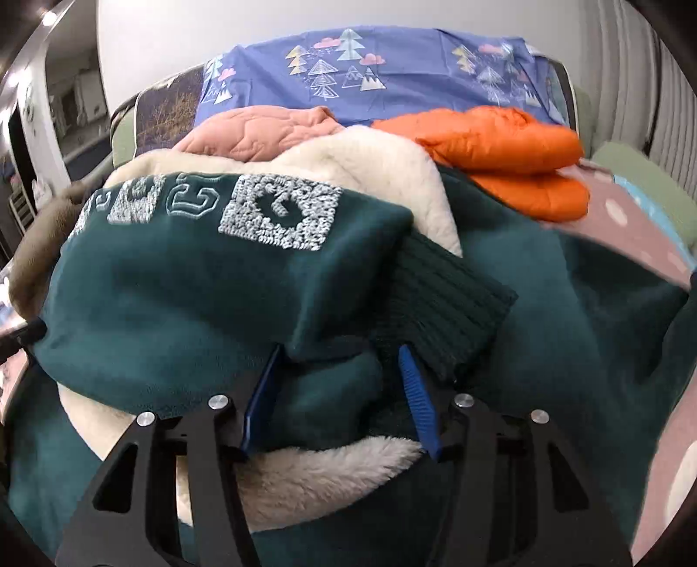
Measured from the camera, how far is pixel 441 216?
0.109 m

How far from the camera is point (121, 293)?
0.115 m

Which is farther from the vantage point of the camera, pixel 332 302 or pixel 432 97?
pixel 432 97

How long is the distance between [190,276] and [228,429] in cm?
8.0

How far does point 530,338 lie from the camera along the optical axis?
11.0 centimetres

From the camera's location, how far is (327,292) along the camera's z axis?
102mm

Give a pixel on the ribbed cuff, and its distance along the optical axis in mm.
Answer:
(441, 305), 100 mm

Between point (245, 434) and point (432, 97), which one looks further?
point (432, 97)

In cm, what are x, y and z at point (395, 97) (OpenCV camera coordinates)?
(16.8, -60.8, 70.3)

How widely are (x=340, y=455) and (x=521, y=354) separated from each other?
9.4 centimetres

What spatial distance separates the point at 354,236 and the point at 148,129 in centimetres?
137.9

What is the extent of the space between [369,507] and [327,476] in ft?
0.082

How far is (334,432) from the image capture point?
8.8 cm

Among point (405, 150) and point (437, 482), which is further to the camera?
point (405, 150)

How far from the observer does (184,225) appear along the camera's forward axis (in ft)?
0.403

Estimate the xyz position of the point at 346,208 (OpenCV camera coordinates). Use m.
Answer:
(0.001, -0.033, 0.113)

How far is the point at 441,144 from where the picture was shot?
0.182 metres

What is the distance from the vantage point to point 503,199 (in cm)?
18.4
